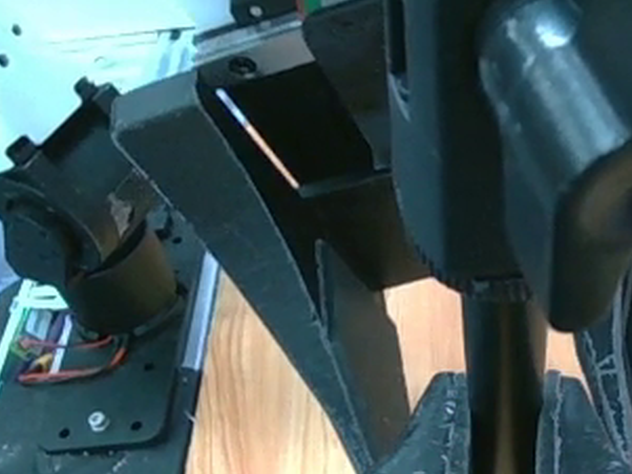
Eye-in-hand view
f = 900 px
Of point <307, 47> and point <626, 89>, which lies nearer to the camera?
point <626, 89>
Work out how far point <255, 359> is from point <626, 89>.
about 486 mm
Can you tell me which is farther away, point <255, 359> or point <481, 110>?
point <255, 359>
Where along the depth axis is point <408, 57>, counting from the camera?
about 84 mm
